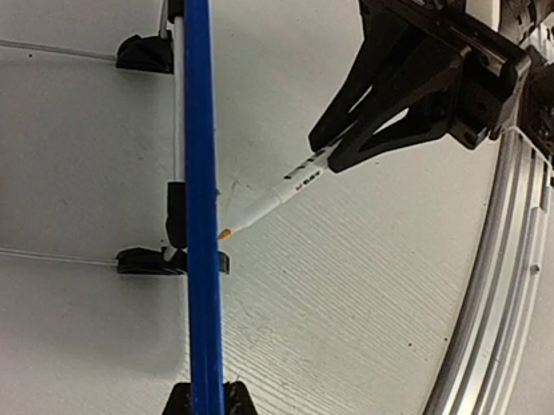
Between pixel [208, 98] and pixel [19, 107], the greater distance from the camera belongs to pixel [19, 107].
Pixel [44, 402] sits 9.4 inches from the camera.
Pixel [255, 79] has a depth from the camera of 14.9 inches.
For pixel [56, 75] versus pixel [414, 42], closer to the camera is pixel [414, 42].
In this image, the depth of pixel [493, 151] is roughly 20.2 inches.
